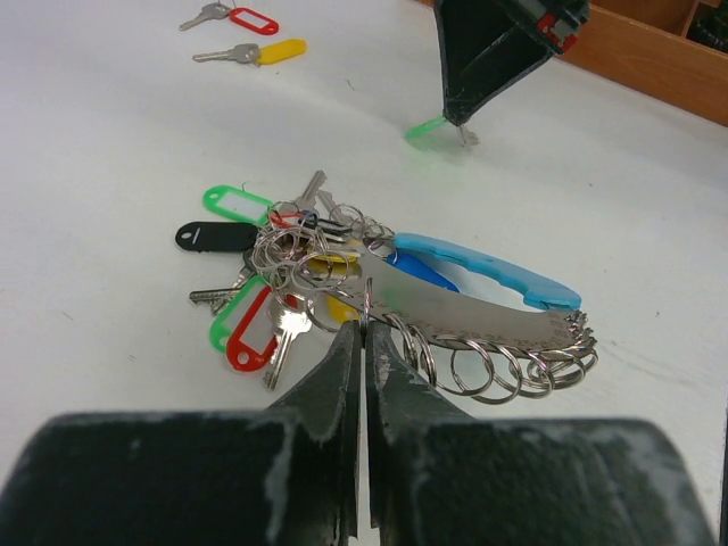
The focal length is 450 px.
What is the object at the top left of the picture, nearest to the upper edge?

It is a key attached to a red-rimmed plastic tag.

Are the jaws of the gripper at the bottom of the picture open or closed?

Nearly closed, around a metal ring.

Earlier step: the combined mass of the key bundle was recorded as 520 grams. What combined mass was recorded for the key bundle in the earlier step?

The recorded combined mass was 520 grams.

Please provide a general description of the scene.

A robot gripper is positioned over a pale surface, holding a metal ring in its jaws. Beneath it lies a cluster of keys with coloured plastic tags, beside a curved metal strip threaded with rings and fitted with a light blue handle. A few more tagged keys lie farther away, and another dark gripper is visible near the top of the picture.

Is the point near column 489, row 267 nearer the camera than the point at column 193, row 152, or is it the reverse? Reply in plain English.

I'd say the point near column 489, row 267.

